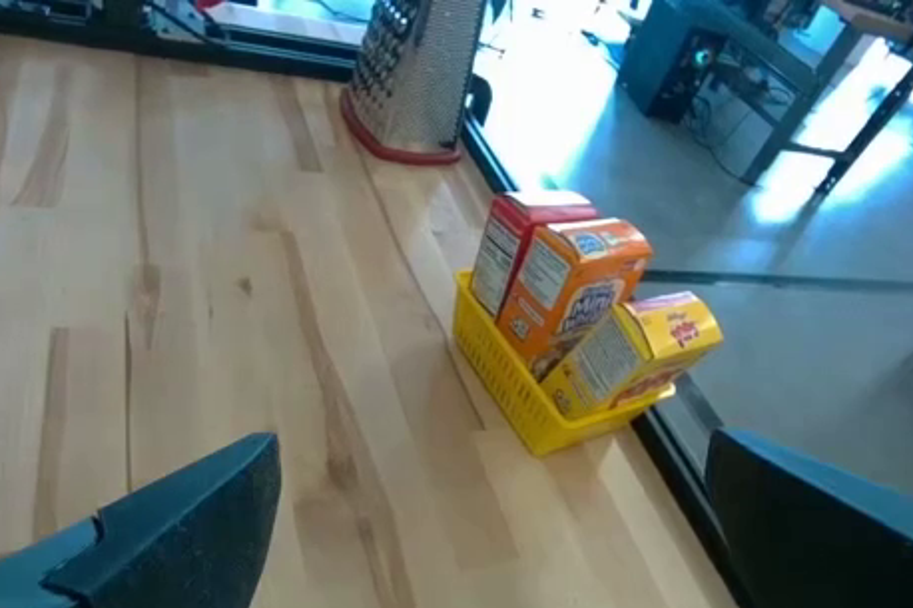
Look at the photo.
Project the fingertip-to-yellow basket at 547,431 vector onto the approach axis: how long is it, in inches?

11.6 inches

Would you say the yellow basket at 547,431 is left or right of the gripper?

right

